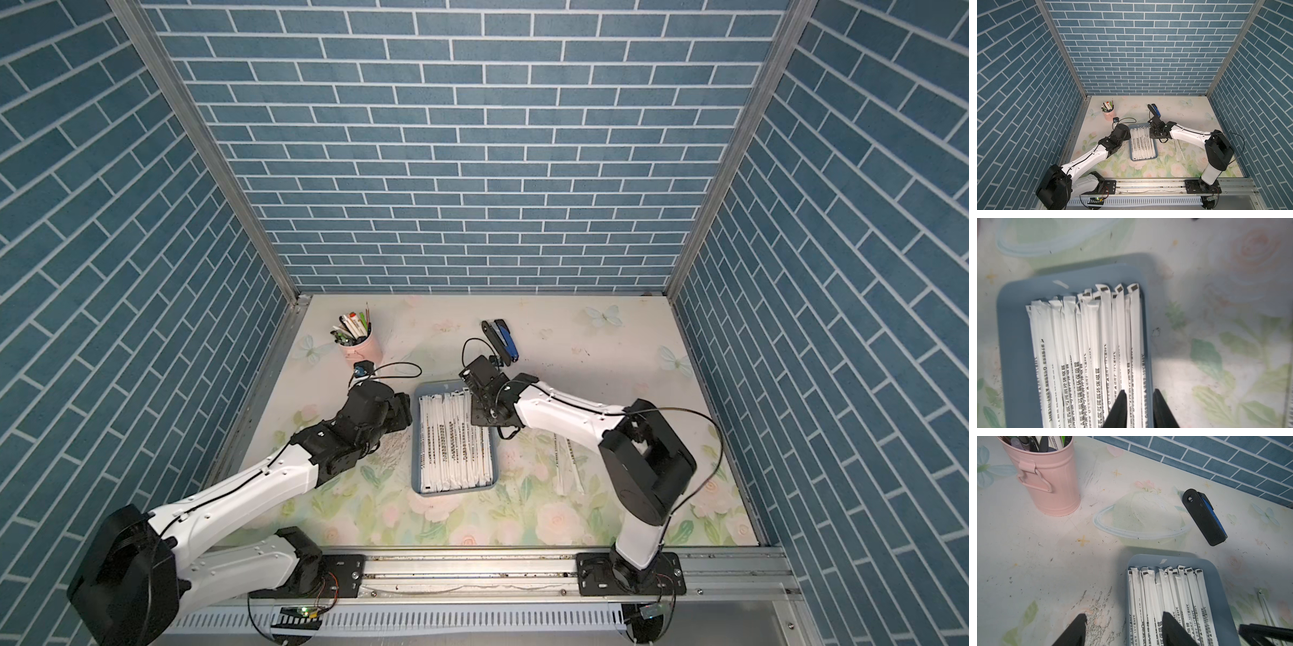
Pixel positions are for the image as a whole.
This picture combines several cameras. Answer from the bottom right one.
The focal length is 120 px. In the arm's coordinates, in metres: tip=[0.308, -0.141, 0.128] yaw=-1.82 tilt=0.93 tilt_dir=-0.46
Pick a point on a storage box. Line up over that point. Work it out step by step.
Storage box: pixel (1216, 573)
Where the gripper would land: (1104, 610)
Offset right in the image ≈ 0.212 m
Offset up in the image ≈ 0.059 m
Image right, in the arm's axes = (cos(yaw), sin(yaw)) = (cos(-1.82), sin(-1.82)) = (-0.247, -0.969)
Image up, in the arm's axes = (-sin(yaw), cos(yaw)) = (0.969, -0.247)
Move = offset right × image right + offset up × image up = 0.212 × (-0.247, -0.969) + 0.059 × (0.969, -0.247) = (0.005, -0.220) m
Goal = tip + move = (0.308, -0.141) + (0.005, -0.220) = (0.313, -0.361) m
Distance to move = √(0.005² + (-0.220)²) = 0.220 m
Lined up before the move (within 0.02 m)? 0.220 ≥ 0.02, so no
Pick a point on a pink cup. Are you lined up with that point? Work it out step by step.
Pink cup: pixel (1044, 478)
Where the gripper would land: (1104, 610)
Offset right in the image ≈ -0.104 m
Offset up in the image ≈ 0.162 m
Image right, in the arm's axes = (cos(yaw), sin(yaw)) = (cos(-1.82), sin(-1.82)) = (-0.247, -0.969)
Image up, in the arm's axes = (-sin(yaw), cos(yaw)) = (0.969, -0.247)
Move = offset right × image right + offset up × image up = -0.104 × (-0.247, -0.969) + 0.162 × (0.969, -0.247) = (0.183, 0.061) m
Goal = tip + move = (0.308, -0.141) + (0.183, 0.061) = (0.491, -0.080) m
Distance to move = √(0.183² + 0.061²) = 0.193 m
Lined up (within 0.02 m)? 0.193 ≥ 0.02, so no
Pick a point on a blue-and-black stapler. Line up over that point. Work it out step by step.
Blue-and-black stapler: pixel (1204, 519)
Where the gripper would land: (1104, 610)
Offset right in the image ≈ 0.248 m
Offset up in the image ≈ 0.197 m
Image right, in the arm's axes = (cos(yaw), sin(yaw)) = (cos(-1.82), sin(-1.82)) = (-0.247, -0.969)
Image up, in the arm's axes = (-sin(yaw), cos(yaw)) = (0.969, -0.247)
Move = offset right × image right + offset up × image up = 0.248 × (-0.247, -0.969) + 0.197 × (0.969, -0.247) = (0.130, -0.289) m
Goal = tip + move = (0.308, -0.141) + (0.130, -0.289) = (0.438, -0.430) m
Distance to move = √(0.130² + (-0.289)²) = 0.317 m
Lined up before the move (within 0.02 m)? 0.317 ≥ 0.02, so no
